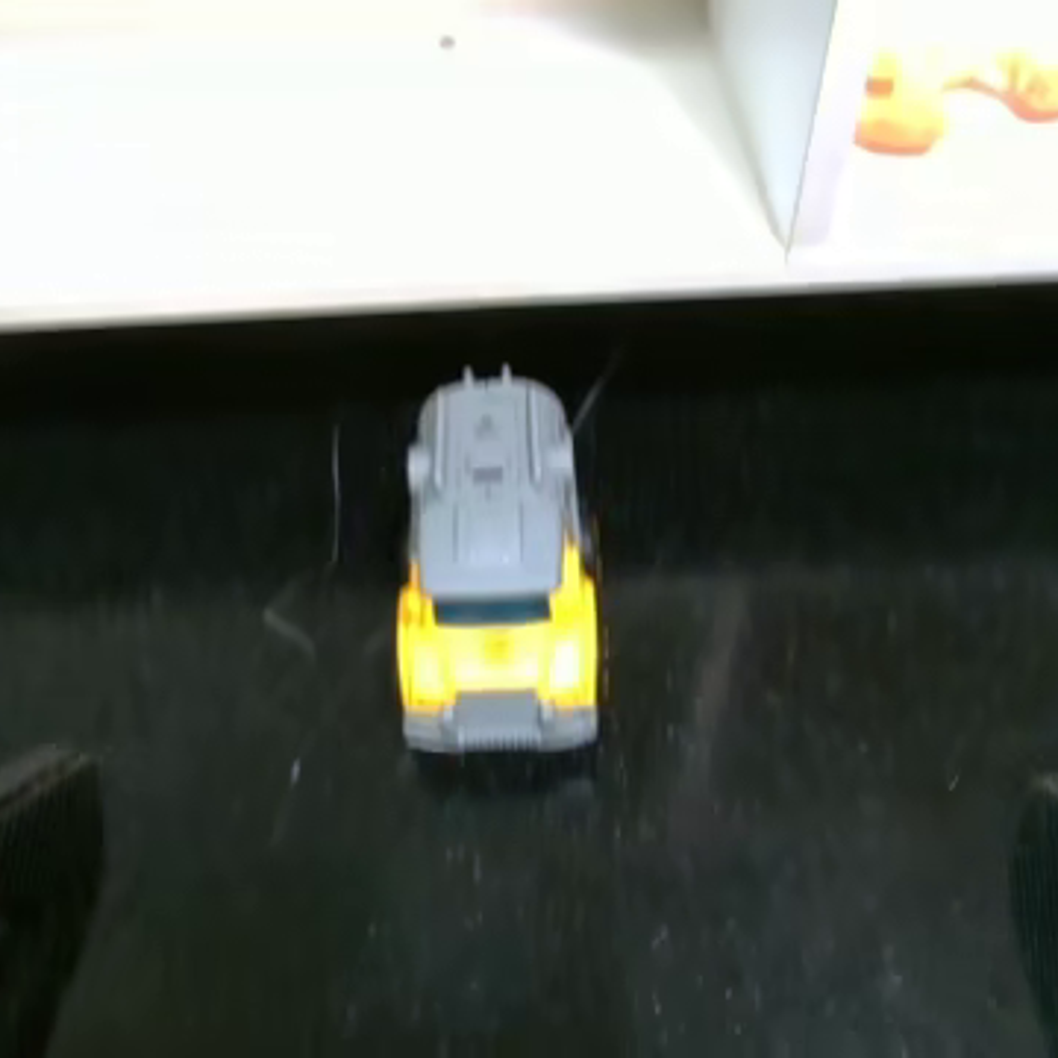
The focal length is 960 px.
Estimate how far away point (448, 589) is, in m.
0.26
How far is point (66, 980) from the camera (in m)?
0.09
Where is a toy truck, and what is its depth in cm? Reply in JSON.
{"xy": [498, 612], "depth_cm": 26.2}
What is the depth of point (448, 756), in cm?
29.5
